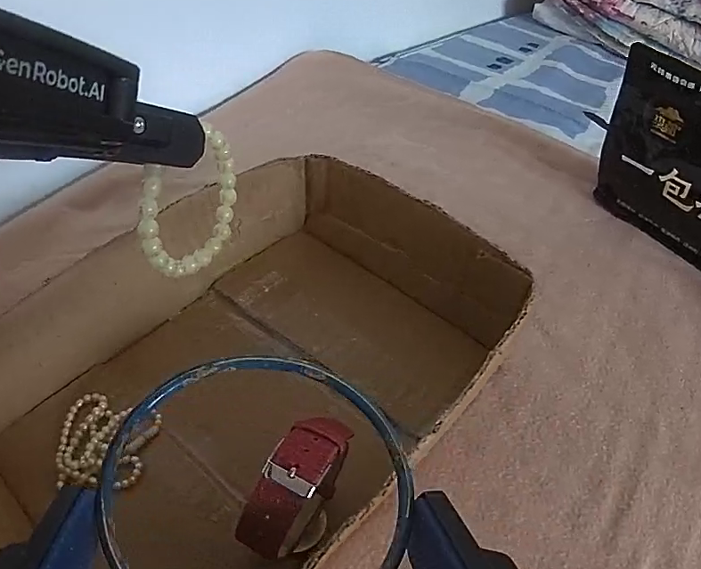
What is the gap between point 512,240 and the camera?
39.7 centimetres

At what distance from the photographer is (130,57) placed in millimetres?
422

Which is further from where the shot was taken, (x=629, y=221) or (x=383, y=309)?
(x=629, y=221)

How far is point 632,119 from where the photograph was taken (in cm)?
39.8

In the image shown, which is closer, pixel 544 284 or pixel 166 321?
pixel 166 321

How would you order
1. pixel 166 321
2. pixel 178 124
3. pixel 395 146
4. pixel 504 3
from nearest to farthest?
pixel 178 124 < pixel 166 321 < pixel 395 146 < pixel 504 3

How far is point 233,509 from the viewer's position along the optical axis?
223 mm

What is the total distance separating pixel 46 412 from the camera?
247 millimetres

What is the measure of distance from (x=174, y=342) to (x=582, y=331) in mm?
254

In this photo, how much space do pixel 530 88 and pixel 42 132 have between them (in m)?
0.71

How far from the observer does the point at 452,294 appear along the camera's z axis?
309 mm

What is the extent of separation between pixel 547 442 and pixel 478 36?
81.4 centimetres

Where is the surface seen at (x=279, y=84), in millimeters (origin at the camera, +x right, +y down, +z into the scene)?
(-68, -214, 552)

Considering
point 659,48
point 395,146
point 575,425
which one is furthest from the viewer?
point 659,48

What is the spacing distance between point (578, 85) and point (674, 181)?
1.371ft

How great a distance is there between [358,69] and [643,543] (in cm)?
53.3

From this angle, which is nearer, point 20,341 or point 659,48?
point 20,341

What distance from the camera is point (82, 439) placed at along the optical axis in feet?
0.78

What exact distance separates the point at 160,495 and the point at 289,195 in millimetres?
200

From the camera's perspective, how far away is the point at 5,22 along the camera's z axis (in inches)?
2.70

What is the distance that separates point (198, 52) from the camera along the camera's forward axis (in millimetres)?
482

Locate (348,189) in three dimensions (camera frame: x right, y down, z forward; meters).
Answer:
(0.000, -0.058, 0.332)

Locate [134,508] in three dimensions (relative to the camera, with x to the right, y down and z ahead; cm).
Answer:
(-9.5, 10.0, 21.7)
